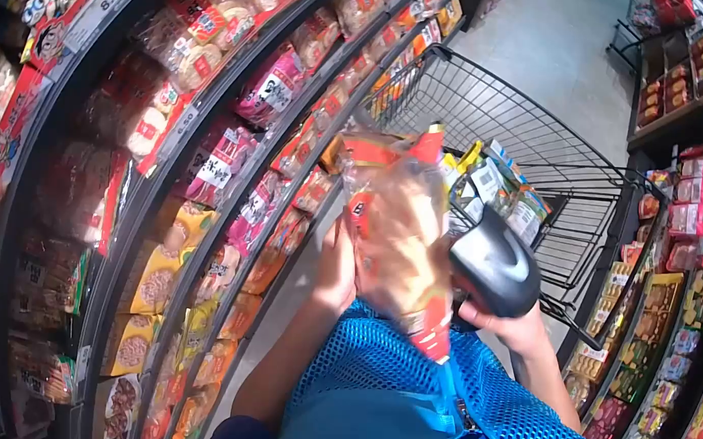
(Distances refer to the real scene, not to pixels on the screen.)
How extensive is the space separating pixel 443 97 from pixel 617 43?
1897 millimetres

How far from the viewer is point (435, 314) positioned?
27.7 cm

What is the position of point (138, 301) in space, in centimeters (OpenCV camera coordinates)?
(-44.8, 15.9, 51.7)

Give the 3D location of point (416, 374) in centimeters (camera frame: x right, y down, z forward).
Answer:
(6.2, 15.6, 28.1)

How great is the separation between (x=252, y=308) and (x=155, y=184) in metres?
0.90

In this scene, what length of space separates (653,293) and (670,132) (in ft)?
3.22

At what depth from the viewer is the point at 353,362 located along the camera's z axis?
13.28 inches

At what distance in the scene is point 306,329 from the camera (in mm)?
364

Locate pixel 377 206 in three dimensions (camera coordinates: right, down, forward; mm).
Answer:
(26, -13, 308)

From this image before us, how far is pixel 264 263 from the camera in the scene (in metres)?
1.17

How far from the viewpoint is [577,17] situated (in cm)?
151.0

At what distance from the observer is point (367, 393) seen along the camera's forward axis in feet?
0.83

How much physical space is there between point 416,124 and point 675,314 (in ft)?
4.26

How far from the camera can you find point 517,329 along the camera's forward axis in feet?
0.82

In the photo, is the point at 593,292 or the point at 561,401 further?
the point at 593,292

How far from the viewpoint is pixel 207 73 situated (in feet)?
1.30

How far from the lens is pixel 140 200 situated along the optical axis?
0.41m

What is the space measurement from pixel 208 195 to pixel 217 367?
839 mm

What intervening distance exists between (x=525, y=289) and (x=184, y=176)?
1.875ft
